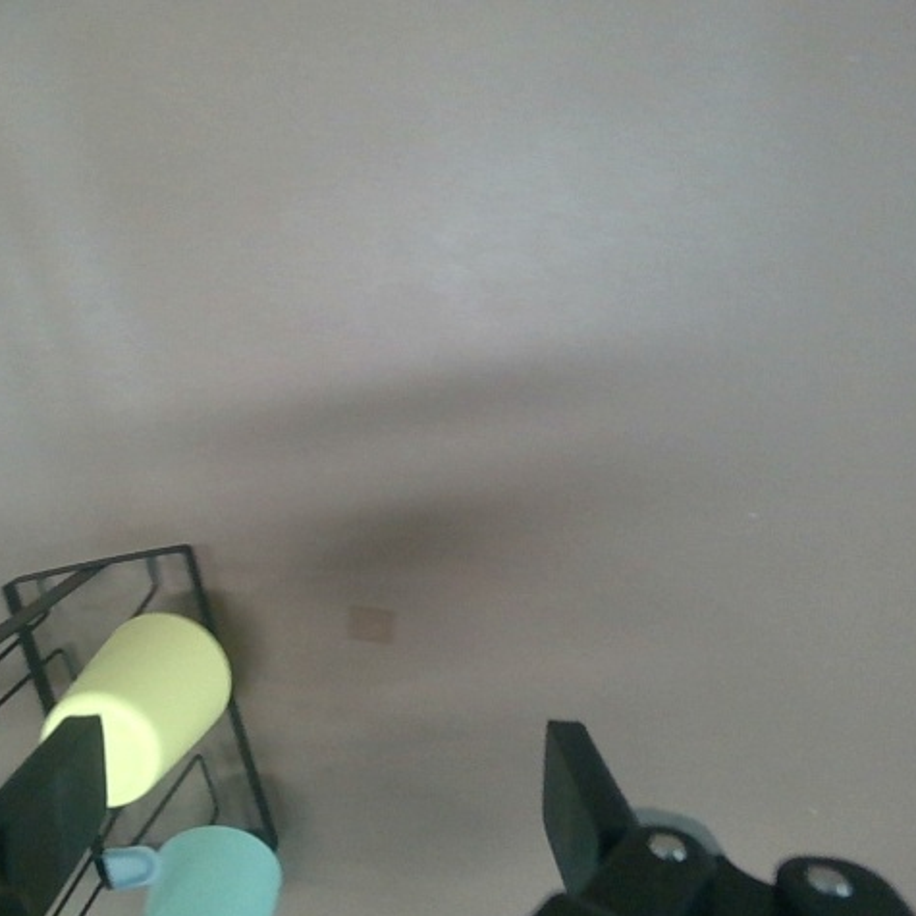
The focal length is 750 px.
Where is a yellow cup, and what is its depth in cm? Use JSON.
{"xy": [147, 702], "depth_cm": 35.2}
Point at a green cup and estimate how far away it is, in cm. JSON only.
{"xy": [213, 876], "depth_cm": 41.8}
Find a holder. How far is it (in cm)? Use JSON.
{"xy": [97, 567], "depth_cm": 47.9}
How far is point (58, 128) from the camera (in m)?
0.429
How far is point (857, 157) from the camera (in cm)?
38.9
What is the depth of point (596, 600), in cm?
45.4
